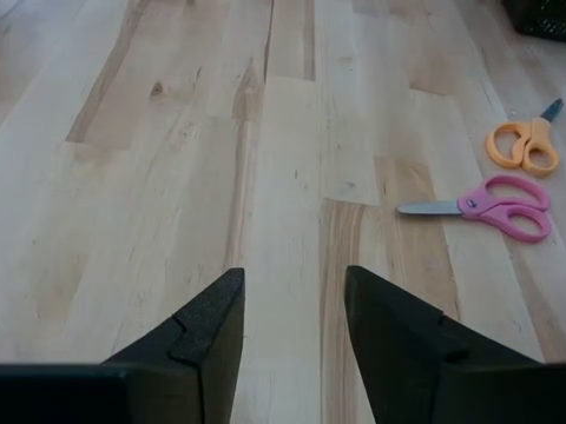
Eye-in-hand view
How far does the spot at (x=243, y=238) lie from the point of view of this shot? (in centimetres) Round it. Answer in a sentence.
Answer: The spot at (x=243, y=238) lies at roughly 23 centimetres from the camera.
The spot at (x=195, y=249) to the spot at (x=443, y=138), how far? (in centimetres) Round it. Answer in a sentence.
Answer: The vector from the spot at (x=195, y=249) to the spot at (x=443, y=138) has a length of 22 centimetres.
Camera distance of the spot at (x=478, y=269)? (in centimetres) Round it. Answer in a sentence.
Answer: Seen from the camera, the spot at (x=478, y=269) lies at a depth of 25 centimetres.
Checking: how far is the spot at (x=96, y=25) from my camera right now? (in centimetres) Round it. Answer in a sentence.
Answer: The depth of the spot at (x=96, y=25) is 33 centimetres.
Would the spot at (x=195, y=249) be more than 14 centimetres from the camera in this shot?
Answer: yes
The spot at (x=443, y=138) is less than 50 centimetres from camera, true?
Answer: yes
